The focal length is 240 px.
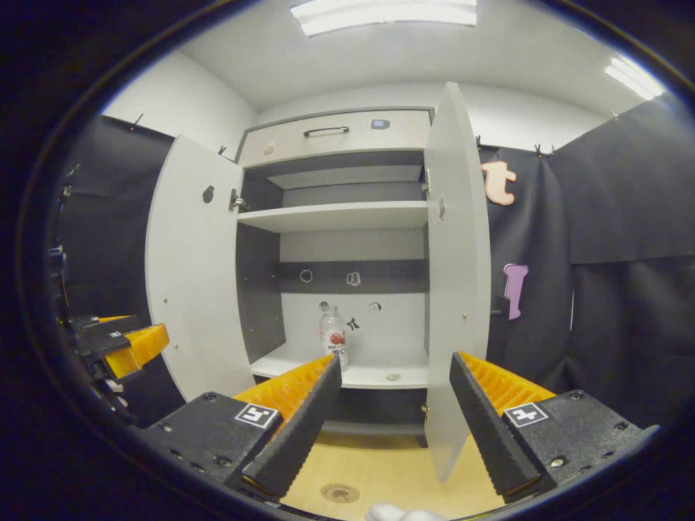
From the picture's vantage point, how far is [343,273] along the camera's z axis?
0.766m

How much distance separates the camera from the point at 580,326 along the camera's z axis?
0.675 m

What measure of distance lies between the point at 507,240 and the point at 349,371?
0.948m

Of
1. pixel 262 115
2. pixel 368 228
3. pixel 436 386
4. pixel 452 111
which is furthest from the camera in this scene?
pixel 262 115

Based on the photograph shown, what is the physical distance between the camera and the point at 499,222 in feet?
3.033

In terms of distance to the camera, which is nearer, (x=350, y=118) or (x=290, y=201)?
(x=350, y=118)

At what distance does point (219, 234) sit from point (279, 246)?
0.339 metres

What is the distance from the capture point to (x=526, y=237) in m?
0.865

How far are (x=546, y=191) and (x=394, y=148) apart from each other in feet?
3.212

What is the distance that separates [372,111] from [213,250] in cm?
54.6

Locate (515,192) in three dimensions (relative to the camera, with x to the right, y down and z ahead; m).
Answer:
(0.820, -0.407, 0.894)

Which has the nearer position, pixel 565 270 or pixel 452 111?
pixel 452 111

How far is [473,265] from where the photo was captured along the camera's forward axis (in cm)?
21.5

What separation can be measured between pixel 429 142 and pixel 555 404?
1.686 ft

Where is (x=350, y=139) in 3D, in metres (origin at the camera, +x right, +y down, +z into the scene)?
(-0.008, -0.336, 0.499)

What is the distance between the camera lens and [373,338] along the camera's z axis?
2.421ft

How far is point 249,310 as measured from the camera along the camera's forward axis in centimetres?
59.2

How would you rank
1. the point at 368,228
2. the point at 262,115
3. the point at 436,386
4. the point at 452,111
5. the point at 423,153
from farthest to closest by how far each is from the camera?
the point at 262,115 → the point at 368,228 → the point at 423,153 → the point at 436,386 → the point at 452,111

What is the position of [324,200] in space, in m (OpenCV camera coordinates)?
(-0.086, -0.238, 0.797)

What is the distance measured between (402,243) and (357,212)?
0.261 m

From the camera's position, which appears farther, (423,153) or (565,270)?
(565,270)

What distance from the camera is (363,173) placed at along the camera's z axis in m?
0.662

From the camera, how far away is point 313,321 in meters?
0.794
